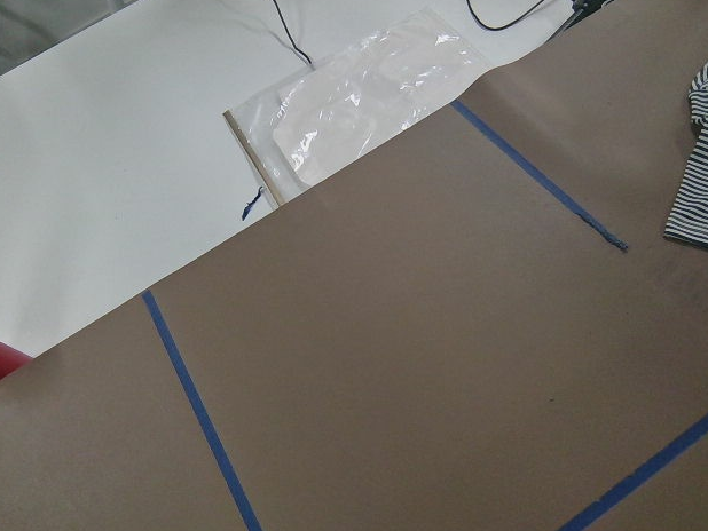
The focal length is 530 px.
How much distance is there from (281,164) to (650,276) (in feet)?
1.583

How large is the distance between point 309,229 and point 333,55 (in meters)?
0.403

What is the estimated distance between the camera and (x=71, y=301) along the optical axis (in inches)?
27.60

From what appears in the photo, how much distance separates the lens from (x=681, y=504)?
388 millimetres

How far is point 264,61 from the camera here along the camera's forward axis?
864 millimetres

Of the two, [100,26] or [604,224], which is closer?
[604,224]

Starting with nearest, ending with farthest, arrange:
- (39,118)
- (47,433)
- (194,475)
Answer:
(194,475), (47,433), (39,118)

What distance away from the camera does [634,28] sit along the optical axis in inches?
24.48

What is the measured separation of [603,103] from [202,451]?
0.538 metres

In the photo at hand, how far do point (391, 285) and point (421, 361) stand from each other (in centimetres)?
8.2

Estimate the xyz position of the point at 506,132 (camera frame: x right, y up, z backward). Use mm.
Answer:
(166, 145, -579)

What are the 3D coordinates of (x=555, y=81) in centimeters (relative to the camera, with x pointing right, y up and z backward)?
(22.7, 20.7, -60.2)

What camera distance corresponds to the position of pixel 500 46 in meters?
0.794

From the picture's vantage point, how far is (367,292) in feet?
1.696

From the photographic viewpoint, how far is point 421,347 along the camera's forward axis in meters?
0.481

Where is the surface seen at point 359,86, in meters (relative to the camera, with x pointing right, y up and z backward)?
(0.008, 0.268, -0.798)

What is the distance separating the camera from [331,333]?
503 millimetres

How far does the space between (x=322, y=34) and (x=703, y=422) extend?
752mm

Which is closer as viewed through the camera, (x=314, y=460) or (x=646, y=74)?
(x=314, y=460)

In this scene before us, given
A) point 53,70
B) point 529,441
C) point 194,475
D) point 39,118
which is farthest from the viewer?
point 53,70

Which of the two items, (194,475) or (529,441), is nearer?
(529,441)

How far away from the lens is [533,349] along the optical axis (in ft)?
1.516

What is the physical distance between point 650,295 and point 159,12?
3.091 feet
